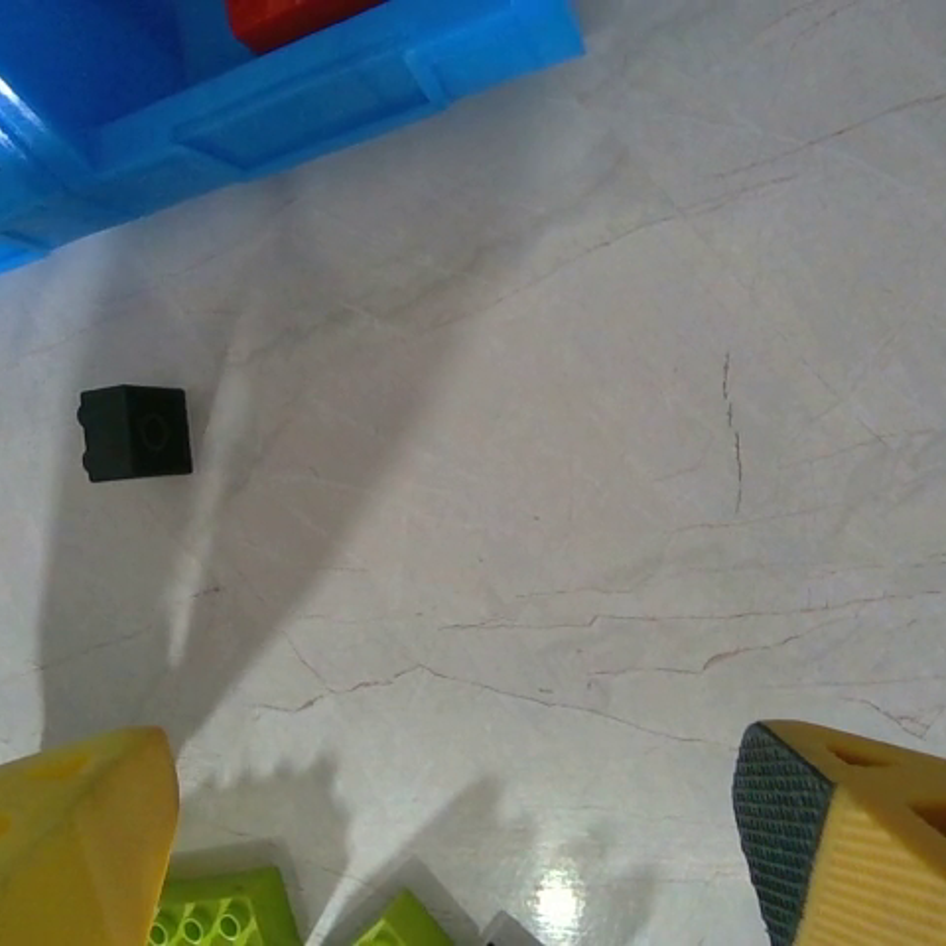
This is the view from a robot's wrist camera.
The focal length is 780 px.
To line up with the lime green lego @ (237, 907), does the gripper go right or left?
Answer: left
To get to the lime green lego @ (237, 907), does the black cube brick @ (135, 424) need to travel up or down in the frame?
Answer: down
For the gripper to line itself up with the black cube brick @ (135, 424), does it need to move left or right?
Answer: left
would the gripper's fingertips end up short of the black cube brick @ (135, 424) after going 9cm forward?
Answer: yes
